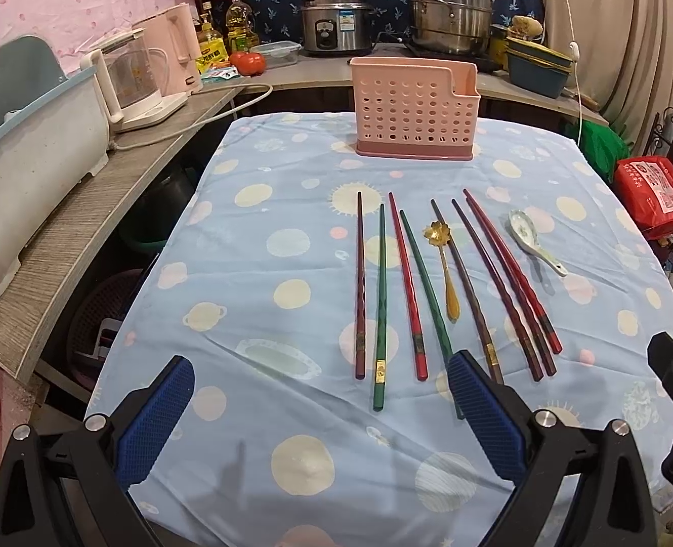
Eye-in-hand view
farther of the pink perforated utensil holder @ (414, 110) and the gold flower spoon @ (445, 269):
the pink perforated utensil holder
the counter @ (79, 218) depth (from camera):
30.9 cm
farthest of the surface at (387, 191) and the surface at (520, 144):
the surface at (520, 144)
